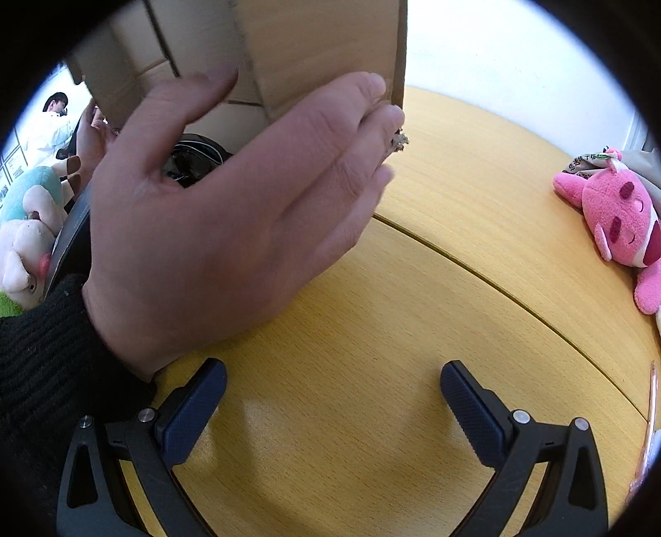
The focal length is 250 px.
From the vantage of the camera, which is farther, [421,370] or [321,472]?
[421,370]

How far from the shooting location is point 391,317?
0.445 ft

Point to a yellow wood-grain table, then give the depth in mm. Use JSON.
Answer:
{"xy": [413, 330], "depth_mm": 130}

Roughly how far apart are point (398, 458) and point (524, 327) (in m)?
0.11

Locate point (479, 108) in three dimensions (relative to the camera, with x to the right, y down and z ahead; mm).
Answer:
(452, -534, 543)

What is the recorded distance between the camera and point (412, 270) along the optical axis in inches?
6.11

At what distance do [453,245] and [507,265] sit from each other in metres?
0.05

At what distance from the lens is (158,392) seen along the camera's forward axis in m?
0.11

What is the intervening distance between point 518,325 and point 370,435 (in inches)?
4.45

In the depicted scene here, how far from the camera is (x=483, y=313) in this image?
0.440ft

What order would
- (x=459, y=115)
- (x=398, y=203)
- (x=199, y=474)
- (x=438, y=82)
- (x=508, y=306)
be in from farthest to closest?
(x=438, y=82) > (x=459, y=115) > (x=398, y=203) > (x=508, y=306) > (x=199, y=474)

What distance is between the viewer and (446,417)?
3.97 inches

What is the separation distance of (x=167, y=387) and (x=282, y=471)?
0.251ft

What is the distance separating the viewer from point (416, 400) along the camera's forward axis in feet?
0.35

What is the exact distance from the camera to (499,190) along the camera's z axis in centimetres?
22.2

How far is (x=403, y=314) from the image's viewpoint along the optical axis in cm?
13.7

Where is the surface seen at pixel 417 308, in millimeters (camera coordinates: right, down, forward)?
(49, 15, 138)

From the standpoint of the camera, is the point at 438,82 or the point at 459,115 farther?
the point at 438,82

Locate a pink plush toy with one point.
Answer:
(619, 215)
